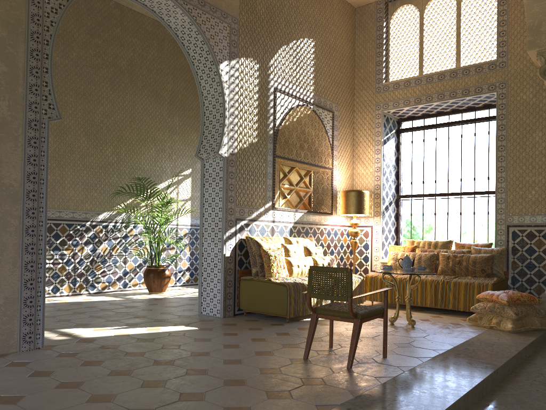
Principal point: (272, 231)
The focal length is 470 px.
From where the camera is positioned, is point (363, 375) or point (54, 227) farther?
point (54, 227)

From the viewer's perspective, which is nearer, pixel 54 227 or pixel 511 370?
pixel 511 370

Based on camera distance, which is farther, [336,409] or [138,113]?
[138,113]

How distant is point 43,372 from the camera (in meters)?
5.30

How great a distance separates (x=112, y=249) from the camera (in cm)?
1294

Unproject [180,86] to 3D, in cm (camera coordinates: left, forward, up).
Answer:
(290, 1478, 454)

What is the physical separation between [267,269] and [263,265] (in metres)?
0.23

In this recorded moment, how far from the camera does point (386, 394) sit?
474cm

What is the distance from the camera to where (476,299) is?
31.7 ft

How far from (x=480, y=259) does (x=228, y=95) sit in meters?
6.34

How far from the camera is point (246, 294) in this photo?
921cm

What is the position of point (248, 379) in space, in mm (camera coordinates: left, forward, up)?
(272, 5183, -1622)

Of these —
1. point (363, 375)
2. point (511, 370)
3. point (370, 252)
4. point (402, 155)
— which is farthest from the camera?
point (402, 155)

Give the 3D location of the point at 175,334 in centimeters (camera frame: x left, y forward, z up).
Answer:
(154, 745, -163)

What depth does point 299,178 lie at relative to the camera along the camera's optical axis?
1161 cm

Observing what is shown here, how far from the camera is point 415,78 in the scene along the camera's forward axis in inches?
472

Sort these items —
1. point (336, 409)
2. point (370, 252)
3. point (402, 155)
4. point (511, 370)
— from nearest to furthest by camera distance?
point (336, 409), point (511, 370), point (370, 252), point (402, 155)

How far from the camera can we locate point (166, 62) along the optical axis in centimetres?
1434

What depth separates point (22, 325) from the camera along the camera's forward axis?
622 cm

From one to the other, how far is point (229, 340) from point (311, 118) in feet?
20.8

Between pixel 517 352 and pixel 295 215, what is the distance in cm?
557

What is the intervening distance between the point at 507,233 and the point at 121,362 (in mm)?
8684

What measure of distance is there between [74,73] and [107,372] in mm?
9354
